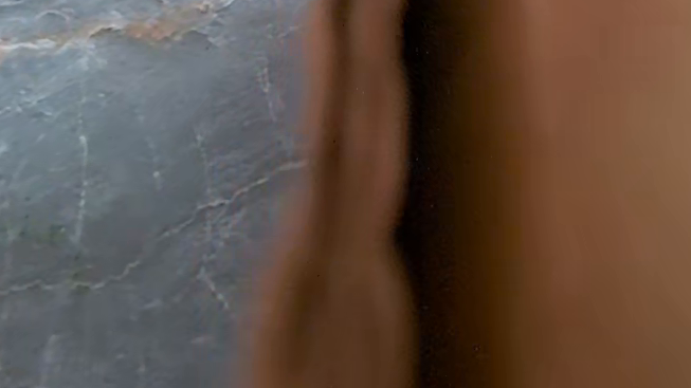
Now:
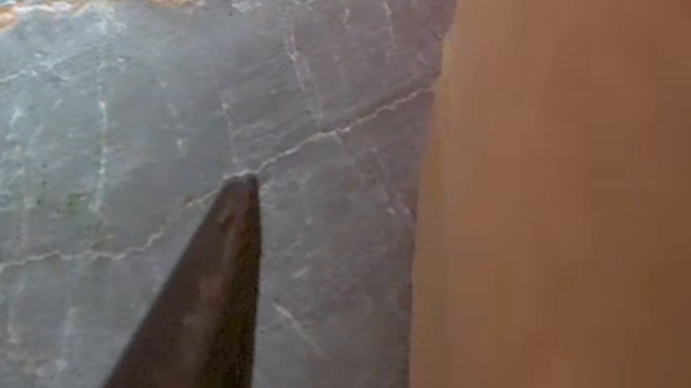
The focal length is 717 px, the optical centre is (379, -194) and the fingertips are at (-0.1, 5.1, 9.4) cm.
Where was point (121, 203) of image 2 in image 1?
[99, 234]
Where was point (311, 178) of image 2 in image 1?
[281, 206]
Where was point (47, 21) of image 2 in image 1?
[30, 58]
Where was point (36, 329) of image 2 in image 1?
[18, 357]
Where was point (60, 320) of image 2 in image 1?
[41, 348]
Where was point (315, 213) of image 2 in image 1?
[284, 240]
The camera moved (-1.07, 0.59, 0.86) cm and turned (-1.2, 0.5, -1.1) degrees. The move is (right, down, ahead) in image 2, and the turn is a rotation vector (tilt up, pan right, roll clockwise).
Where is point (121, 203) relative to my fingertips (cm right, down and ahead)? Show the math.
Same point in image 1: (99, 234)
Lens distortion: small
Without the rotation = (99, 234) rotated by (1.2, -0.5, 1.1) degrees = (87, 210)
Disparity in x = 87 - 121 = -34 px
Pixels from centre = 87 - 379 = -292 px
Depth = (focal length × move right - pixels from centre × move ahead) / disparity = (717 × (-1.07) - (-292) × 0.86) / (-34) = (-767.19 - (-251.12)) / (-34) = -516.07 / (-34) = 15.2 cm
Right of the camera ≈ -5.5 cm
Down from the camera ≈ 7.9 cm
From the fingertips = (right, down, depth) - fingertips = (-5.5, 7.9, 15.2) - (-0.1, 5.1, 9.4) = (-5.4, 2.8, 5.8) cm
Between the fingers? no
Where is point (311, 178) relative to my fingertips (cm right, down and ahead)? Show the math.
Same point in image 1: (281, 206)
Lens distortion: small
Without the rotation = (281, 206) rotated by (1.2, -0.5, 1.1) degrees = (268, 185)
Disparity in x = 268 - 311 = -43 px
Pixels from centre = 268 - 379 = -111 px
Depth = (focal length × move right - pixels from centre × move ahead) / disparity = (717 × (-1.07) - (-111) × 0.86) / (-43) = (-767.19 - (-95.46)) / (-43) = -671.73 / (-43) = 15.6 cm
Right of the camera ≈ -1.5 cm
Down from the camera ≈ 7.6 cm
From the fingertips = (right, down, depth) - fingertips = (-1.5, 7.6, 15.6) - (-0.1, 5.1, 9.4) = (-1.4, 2.5, 6.2) cm
Between the fingers? no
